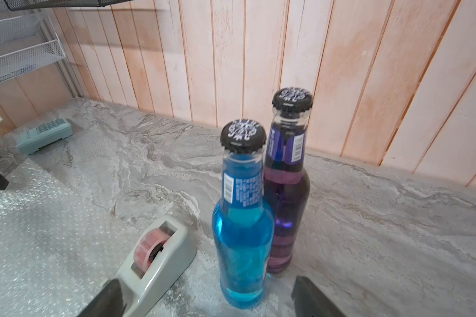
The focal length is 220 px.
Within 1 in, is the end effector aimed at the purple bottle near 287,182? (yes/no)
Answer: No.
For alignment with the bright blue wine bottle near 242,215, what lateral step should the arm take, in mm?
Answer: Right: 21 mm.
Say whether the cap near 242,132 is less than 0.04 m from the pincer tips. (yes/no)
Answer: No.
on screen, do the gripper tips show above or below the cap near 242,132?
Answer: Below.
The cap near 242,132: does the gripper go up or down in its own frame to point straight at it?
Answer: Up.
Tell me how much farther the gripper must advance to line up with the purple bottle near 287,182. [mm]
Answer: 104 mm.
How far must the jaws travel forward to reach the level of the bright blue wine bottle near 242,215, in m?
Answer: 0.066 m.
